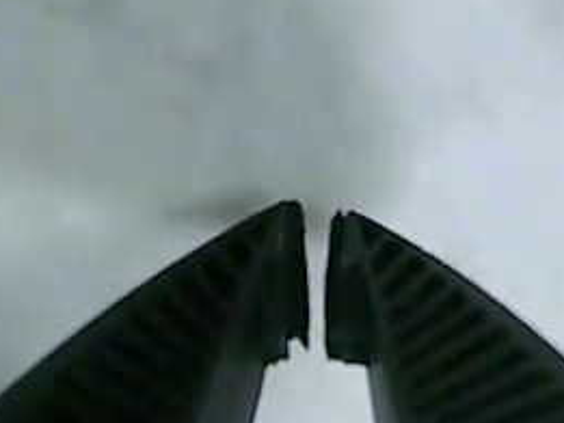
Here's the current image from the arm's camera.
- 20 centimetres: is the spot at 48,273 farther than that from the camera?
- Nope
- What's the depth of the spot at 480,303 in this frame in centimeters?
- Roughly 10.5 centimetres
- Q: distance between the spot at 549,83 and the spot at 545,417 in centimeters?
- Roughly 4.4 centimetres
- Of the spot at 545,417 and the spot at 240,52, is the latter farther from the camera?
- Yep
